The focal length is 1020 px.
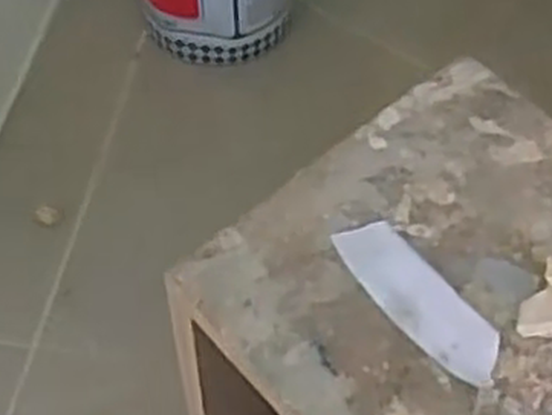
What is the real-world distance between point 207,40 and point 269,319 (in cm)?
57.1

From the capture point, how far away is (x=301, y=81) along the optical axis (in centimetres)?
103.4

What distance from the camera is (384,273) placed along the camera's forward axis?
0.499 m

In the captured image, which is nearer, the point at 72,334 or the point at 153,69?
the point at 72,334

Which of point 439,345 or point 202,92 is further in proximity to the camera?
point 202,92

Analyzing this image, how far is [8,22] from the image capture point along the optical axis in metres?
1.149

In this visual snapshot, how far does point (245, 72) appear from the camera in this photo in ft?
3.391

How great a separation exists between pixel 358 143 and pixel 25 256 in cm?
46.8

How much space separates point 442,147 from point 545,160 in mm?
55

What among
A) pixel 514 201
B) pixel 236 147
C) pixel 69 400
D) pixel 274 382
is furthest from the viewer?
pixel 236 147

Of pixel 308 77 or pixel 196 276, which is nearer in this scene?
pixel 196 276

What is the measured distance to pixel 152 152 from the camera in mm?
979

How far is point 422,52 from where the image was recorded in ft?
3.500

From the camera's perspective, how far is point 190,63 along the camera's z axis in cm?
103.4

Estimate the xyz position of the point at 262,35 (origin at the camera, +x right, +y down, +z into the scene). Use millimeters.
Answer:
(-14, -173, 1022)

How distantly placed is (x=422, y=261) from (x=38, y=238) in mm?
516

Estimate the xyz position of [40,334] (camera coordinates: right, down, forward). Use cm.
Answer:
(-20.2, 10.9, 88.3)

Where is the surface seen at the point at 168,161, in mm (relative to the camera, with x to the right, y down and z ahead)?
(-102, -44, 973)

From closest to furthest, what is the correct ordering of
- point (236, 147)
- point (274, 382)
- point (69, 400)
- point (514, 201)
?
point (274, 382), point (514, 201), point (69, 400), point (236, 147)

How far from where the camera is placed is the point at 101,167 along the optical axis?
0.975 meters

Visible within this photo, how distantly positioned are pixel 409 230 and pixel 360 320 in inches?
2.24

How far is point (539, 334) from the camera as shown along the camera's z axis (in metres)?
0.487

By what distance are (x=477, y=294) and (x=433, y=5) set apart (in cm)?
62.5
